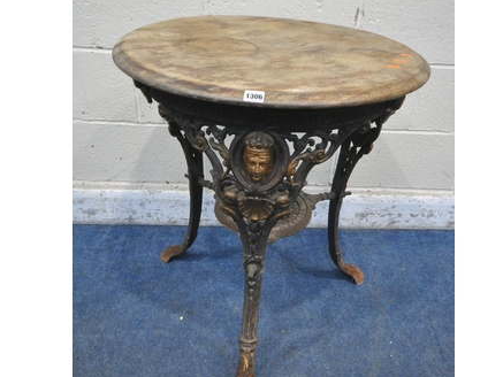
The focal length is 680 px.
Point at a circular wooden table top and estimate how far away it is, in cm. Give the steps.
Location: (269, 62)
Endpoints: (113, 53), (428, 71)
Size in the image = √((428 - 113)² + (71 - 53)²) = 316 px
Actual size ≈ 60.1 cm
Distance from the camera = focal length × actual size / size in the image = 680 × 60.1 / 316 = 129.3 cm
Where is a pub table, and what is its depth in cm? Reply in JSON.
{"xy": [268, 127], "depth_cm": 121.8}
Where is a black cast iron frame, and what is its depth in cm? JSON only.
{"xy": [268, 193], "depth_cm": 128.0}
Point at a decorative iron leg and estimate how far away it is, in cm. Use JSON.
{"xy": [249, 337], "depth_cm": 145.8}
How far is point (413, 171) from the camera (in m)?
2.075
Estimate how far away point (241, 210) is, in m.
1.335
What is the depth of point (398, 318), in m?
1.757
